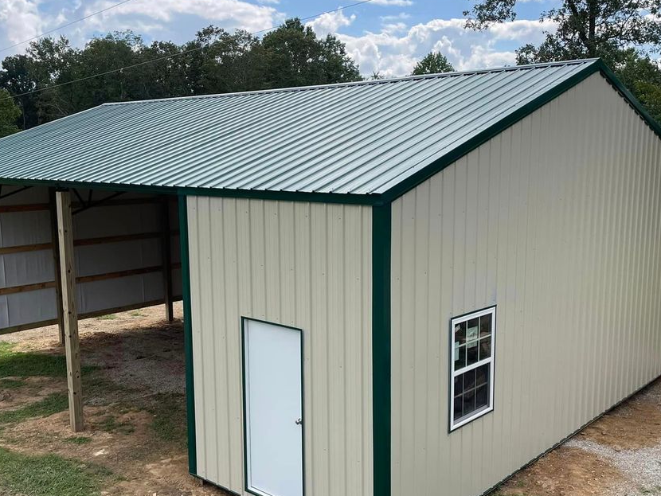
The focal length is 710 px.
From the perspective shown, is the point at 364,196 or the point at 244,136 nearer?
the point at 364,196

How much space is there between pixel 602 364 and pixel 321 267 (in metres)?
5.06

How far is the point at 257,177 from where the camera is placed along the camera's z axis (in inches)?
267

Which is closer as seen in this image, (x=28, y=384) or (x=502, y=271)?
(x=502, y=271)

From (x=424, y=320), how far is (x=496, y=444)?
6.58 ft

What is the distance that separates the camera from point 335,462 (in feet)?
20.3

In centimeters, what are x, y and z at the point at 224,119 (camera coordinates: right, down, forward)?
(-159, -193, 1073)

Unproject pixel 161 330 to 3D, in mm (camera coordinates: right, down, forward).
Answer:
(-3596, 1743, 14966)

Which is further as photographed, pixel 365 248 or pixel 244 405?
pixel 244 405

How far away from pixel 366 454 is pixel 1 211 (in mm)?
9102

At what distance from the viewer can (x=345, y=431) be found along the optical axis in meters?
6.08

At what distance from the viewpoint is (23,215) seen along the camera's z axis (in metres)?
12.7

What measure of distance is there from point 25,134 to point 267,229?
29.7 feet

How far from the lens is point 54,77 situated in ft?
185

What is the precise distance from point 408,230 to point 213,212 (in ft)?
6.92

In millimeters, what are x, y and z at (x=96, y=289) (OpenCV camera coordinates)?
(-4650, 824, 14014)

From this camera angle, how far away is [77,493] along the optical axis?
730 centimetres

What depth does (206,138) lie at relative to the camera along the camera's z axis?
9.55 m

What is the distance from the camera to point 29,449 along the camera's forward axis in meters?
8.56

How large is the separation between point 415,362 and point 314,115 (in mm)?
4333

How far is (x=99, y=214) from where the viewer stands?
45.6ft

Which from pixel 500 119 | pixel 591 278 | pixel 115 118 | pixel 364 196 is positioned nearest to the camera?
pixel 364 196

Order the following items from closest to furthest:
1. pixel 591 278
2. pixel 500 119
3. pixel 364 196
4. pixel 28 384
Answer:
pixel 364 196, pixel 500 119, pixel 591 278, pixel 28 384
